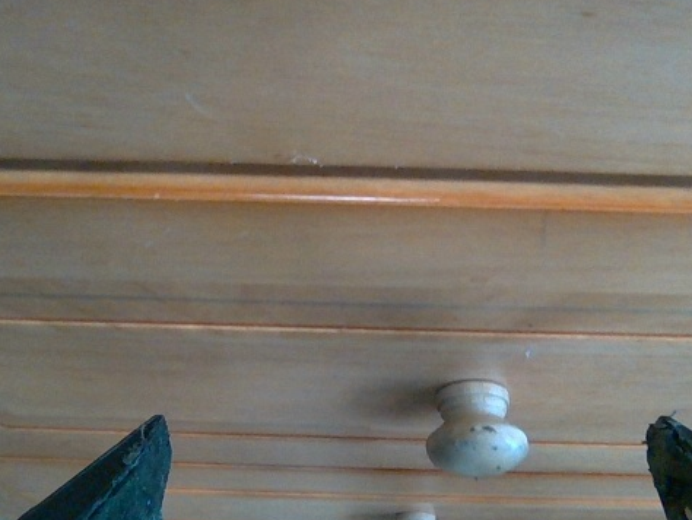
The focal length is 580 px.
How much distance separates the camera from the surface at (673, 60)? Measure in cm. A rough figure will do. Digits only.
8

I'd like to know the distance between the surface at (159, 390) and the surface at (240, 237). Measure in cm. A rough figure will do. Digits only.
7

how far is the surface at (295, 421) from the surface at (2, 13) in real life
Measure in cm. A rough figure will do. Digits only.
13

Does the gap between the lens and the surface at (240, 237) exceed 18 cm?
No.

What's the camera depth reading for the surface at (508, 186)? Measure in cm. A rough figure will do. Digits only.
9

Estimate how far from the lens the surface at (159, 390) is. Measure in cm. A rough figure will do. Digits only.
16

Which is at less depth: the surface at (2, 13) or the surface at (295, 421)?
surface at (2, 13)

